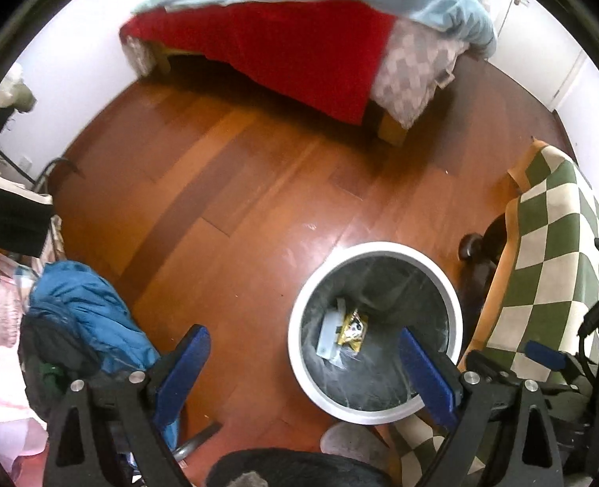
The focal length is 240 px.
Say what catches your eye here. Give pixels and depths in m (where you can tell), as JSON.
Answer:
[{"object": "round white trash bin", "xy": [374, 250], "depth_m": 0.320}, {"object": "blue jacket", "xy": [88, 305]}, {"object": "green-and-white checked cloth", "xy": [556, 258]}, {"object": "white carton", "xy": [327, 335], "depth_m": 0.493}, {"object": "yellow snack packet", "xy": [352, 329], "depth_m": 0.496}, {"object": "red cover", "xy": [293, 49], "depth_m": 0.550}]

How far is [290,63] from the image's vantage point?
603mm

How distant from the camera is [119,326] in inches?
16.52

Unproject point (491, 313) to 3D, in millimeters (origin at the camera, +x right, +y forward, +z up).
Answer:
(338, 313, -117)

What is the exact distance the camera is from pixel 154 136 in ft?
2.68

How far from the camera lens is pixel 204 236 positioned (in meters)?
0.64

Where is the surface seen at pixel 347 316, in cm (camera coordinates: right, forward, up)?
(10.4, 50.6, -15.9)

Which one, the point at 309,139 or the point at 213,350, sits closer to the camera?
the point at 213,350

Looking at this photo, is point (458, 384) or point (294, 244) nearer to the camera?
point (458, 384)

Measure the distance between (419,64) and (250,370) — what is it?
32.89 inches

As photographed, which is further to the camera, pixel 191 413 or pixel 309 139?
pixel 309 139

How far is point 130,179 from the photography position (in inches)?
29.10

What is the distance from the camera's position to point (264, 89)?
881mm

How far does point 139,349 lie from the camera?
0.42 meters

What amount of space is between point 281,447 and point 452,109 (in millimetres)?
1449

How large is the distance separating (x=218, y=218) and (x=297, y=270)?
274 millimetres

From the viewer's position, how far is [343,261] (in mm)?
314

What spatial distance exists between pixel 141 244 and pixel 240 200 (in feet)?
1.15
